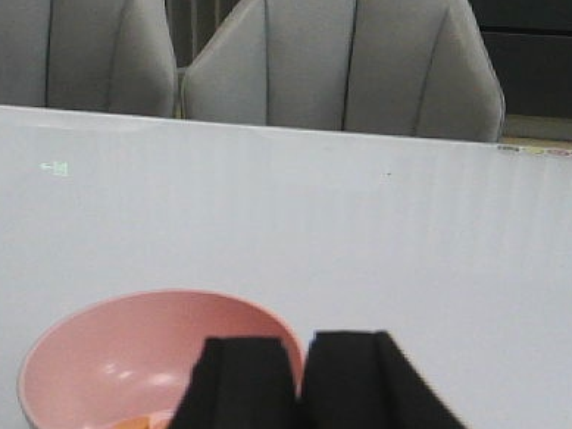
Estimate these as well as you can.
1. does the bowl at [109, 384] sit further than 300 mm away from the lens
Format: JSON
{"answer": true}
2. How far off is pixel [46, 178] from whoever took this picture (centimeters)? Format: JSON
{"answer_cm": 71.8}
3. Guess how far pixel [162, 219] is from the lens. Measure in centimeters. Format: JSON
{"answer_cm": 64.0}
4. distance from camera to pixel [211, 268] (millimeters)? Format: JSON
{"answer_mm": 566}
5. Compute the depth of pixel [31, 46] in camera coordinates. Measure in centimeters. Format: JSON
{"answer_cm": 120.6}
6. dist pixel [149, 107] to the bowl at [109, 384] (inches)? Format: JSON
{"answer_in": 30.0}
